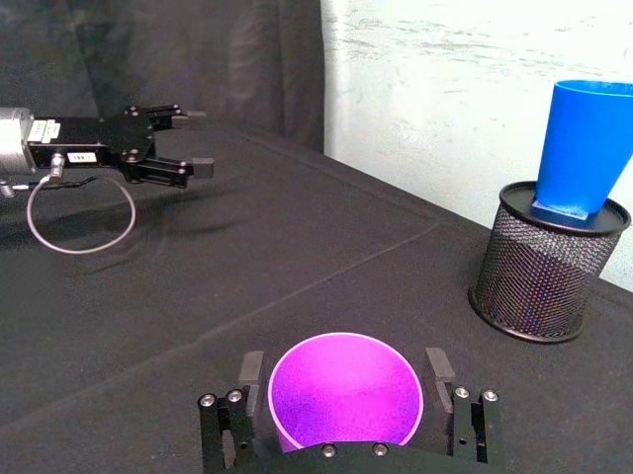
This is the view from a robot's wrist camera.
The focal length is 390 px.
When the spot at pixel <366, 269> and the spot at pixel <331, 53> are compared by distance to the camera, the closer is the spot at pixel <366, 269>.
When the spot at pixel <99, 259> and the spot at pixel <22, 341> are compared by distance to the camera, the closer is the spot at pixel <22, 341>.
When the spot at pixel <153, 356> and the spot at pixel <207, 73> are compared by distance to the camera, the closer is the spot at pixel <153, 356>.
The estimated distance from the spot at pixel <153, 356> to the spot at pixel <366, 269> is 20.1 cm.
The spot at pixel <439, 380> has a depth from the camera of 14.7 cm.
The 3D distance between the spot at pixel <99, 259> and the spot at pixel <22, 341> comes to 11.1 cm.
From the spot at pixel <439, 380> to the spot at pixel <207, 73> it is 82.7 cm.
